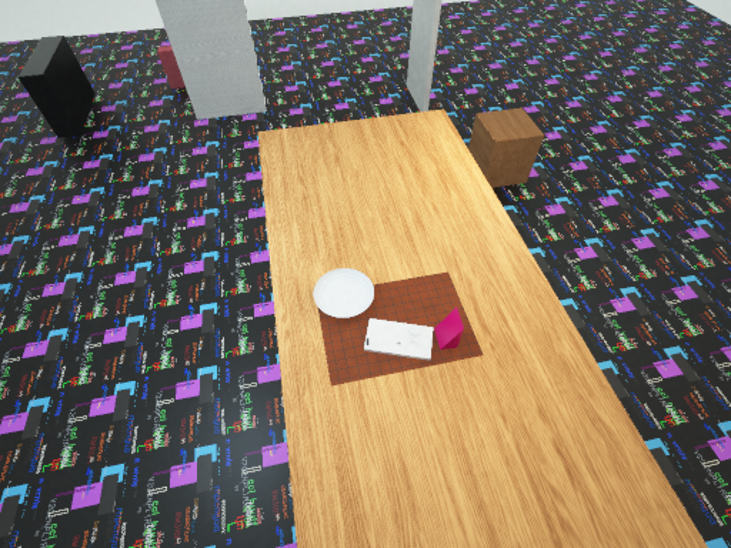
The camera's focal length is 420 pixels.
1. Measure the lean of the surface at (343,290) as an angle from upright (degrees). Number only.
90
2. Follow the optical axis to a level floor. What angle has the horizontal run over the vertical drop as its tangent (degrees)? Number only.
38
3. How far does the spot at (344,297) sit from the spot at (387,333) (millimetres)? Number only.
180
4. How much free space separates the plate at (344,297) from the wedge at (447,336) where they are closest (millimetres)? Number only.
198
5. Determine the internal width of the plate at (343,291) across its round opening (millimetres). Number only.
180
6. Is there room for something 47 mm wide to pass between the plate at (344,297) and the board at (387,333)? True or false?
False
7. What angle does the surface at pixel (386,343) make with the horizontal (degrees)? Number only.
1
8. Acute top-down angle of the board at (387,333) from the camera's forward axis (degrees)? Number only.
80
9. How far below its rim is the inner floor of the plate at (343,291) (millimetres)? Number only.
14
